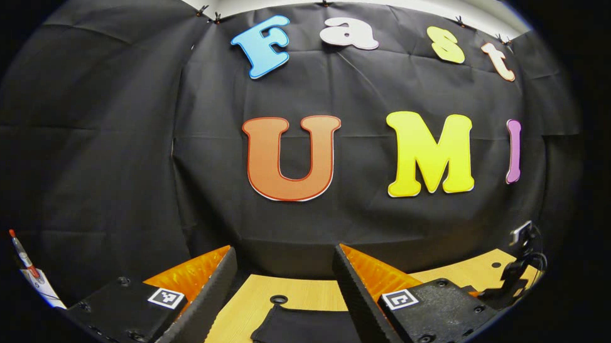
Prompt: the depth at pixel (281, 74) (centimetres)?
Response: 63.8 cm

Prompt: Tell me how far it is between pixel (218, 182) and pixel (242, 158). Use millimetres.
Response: 120 mm

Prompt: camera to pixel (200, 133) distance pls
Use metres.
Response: 0.618 m

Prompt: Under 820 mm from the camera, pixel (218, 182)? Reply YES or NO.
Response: YES

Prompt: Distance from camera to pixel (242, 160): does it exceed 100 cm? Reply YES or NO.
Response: NO

